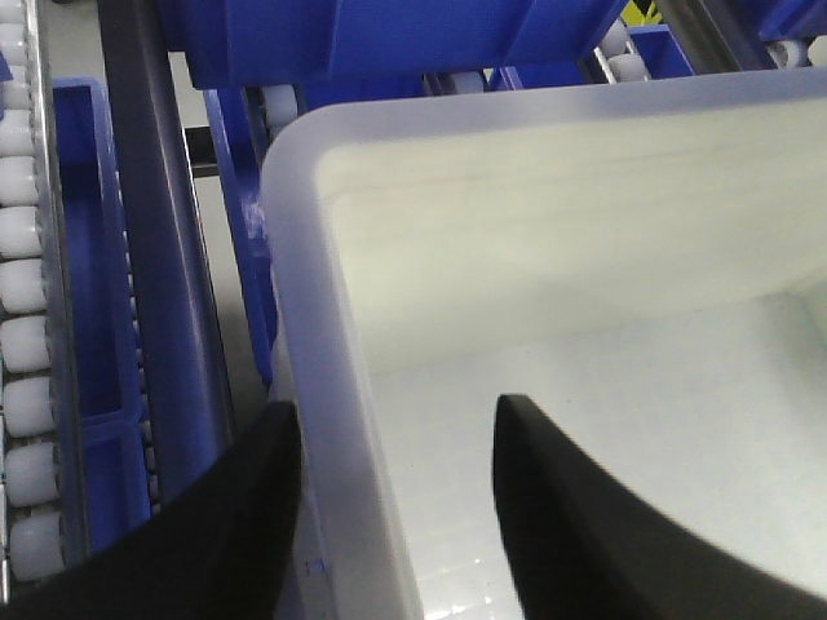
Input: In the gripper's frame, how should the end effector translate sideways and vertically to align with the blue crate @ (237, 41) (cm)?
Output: left 9.8 centimeters / up 6.5 centimeters
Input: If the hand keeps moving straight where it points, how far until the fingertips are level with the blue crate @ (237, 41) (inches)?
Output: 13.4 inches
